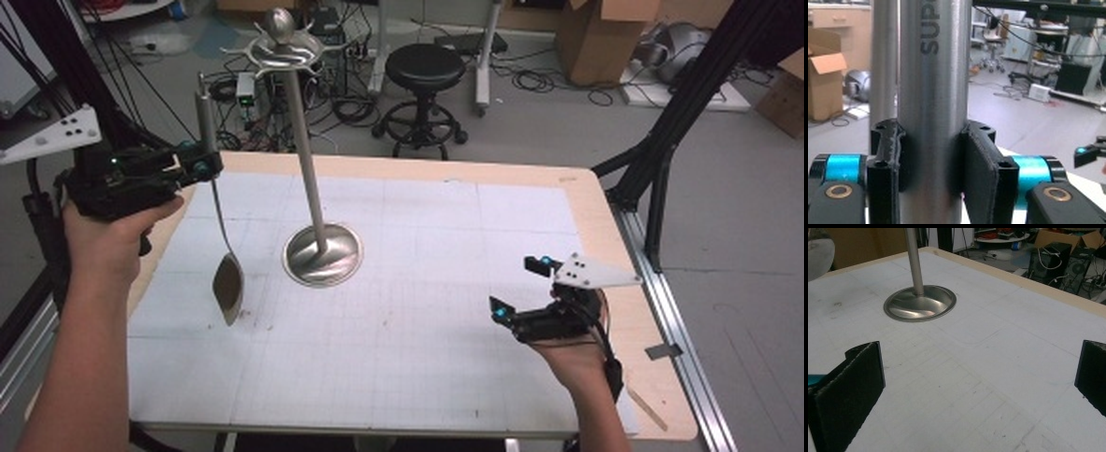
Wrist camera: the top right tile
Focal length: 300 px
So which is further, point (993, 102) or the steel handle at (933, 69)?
Point (993, 102), by depth.
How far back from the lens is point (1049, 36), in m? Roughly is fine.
Its depth is about 4.47 meters.
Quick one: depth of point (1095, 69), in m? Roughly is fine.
Close to 3.89 meters.
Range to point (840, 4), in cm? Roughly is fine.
288 centimeters or so.
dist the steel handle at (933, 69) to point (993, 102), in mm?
3345 millimeters
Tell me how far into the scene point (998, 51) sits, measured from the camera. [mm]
Roughly 5486 millimeters.
